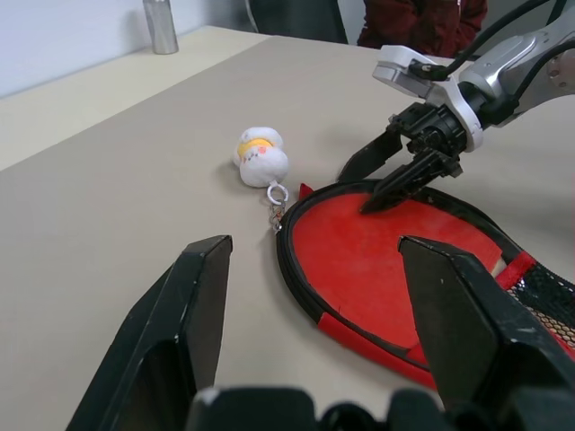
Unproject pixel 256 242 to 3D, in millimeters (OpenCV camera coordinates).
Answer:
(-30, 24, 306)

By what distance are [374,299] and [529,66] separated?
21.3 cm

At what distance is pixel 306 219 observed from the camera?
0.309 meters

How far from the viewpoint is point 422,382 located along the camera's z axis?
0.202 metres

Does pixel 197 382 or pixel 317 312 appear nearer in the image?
pixel 197 382

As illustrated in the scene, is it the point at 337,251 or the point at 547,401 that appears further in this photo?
the point at 337,251

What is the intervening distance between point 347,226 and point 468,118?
5.12 inches

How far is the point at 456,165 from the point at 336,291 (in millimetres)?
149

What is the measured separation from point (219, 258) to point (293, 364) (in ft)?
0.522

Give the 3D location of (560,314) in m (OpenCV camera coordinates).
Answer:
(0.187, 0.070, 0.244)

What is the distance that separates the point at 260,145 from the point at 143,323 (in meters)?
0.302

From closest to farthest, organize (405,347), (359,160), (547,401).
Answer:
(547,401) → (405,347) → (359,160)

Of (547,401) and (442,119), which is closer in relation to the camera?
(547,401)

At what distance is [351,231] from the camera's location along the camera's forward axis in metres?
0.303

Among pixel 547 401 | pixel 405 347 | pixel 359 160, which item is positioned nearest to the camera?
pixel 547 401

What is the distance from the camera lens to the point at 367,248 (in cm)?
28.9

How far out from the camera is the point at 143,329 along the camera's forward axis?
6.2cm

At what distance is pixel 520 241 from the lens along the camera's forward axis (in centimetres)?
31.7

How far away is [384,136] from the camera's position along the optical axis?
0.349 meters

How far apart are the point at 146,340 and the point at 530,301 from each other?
279 millimetres

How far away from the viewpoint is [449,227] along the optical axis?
1.017ft

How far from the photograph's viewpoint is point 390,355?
0.684 ft

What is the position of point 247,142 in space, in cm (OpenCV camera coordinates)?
(-4.4, -7.4, 35.9)
